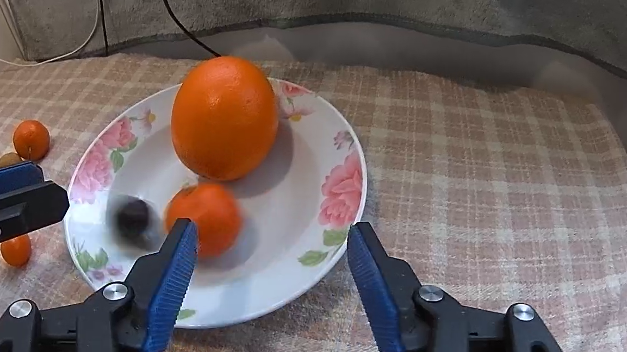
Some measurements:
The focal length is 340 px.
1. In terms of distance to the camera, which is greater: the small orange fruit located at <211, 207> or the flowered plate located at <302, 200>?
The flowered plate
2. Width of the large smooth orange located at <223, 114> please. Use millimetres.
~63 millimetres
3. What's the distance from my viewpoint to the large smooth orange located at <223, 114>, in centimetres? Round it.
~18 centimetres
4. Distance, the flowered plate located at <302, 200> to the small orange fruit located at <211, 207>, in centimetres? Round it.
~6 centimetres
